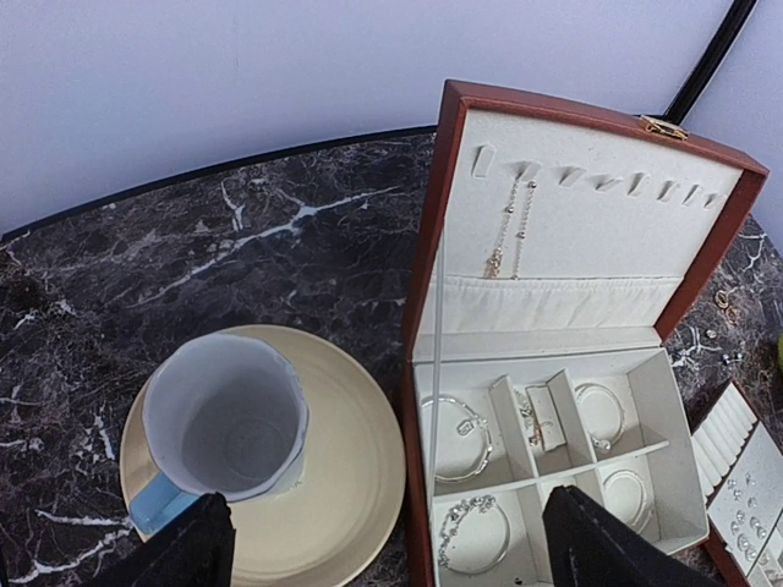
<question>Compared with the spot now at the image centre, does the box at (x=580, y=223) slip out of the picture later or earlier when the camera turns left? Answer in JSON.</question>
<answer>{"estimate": "earlier"}</answer>
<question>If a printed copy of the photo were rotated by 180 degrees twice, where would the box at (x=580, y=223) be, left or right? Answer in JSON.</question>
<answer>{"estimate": "right"}</answer>
